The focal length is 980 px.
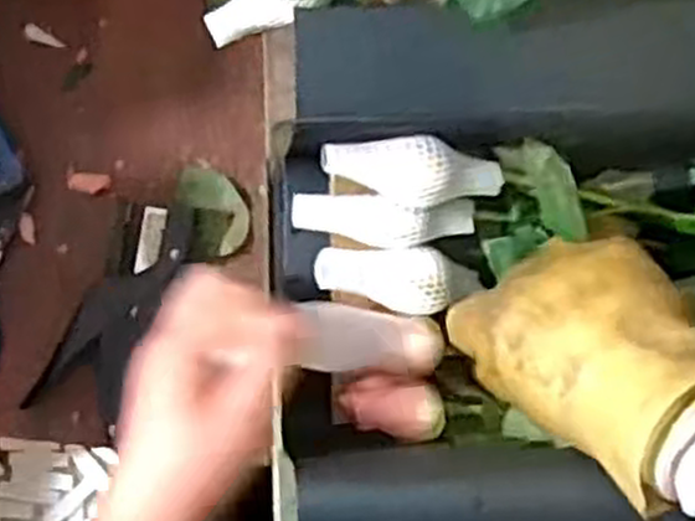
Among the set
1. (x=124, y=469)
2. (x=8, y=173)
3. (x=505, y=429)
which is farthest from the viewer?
(x=8, y=173)

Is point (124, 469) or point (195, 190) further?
point (195, 190)

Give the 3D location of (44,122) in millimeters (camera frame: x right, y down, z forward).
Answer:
(-189, -87, 592)

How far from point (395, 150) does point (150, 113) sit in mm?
212

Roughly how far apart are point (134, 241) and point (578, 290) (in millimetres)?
269

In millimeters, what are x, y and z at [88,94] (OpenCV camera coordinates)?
(-161, -103, 594)

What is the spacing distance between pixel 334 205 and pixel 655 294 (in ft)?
0.492

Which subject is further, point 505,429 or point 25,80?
point 25,80

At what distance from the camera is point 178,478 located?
0.411 m

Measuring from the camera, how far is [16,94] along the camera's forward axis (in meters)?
0.591

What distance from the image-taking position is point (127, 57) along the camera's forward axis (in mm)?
613

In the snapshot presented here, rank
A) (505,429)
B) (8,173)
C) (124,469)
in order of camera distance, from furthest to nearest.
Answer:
(8,173) > (505,429) > (124,469)

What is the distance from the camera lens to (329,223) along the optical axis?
489 mm

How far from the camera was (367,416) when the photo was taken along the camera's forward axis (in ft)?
1.604

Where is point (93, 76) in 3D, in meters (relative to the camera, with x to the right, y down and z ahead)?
(-0.158, -0.115, 0.594)

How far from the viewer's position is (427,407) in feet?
1.608

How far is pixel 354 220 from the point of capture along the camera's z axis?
48.8 centimetres

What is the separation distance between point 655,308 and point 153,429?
0.214m

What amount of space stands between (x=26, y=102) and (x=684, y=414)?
41.2cm

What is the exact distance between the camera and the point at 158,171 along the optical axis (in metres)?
0.605

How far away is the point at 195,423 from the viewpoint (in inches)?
16.41

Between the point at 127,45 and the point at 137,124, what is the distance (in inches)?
2.19
